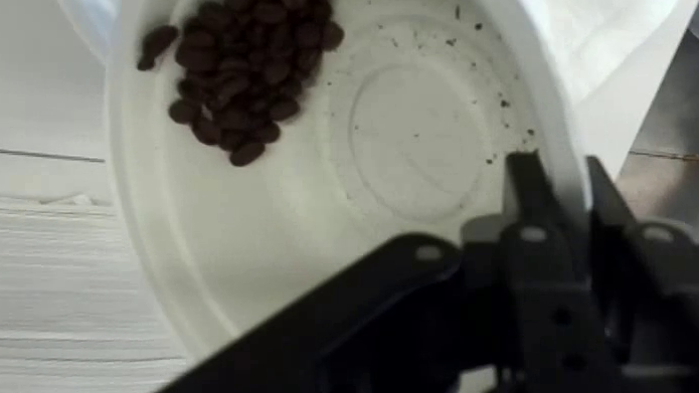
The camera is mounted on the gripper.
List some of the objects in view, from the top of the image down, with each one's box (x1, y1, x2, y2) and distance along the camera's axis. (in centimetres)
coffee bean: [254, 2, 287, 24], 20.2 cm
coffee bean: [295, 23, 322, 48], 20.4 cm
coffee bean: [137, 25, 179, 71], 20.3 cm
coffee bean: [175, 45, 218, 72], 20.5 cm
coffee bean: [192, 116, 222, 146], 21.4 cm

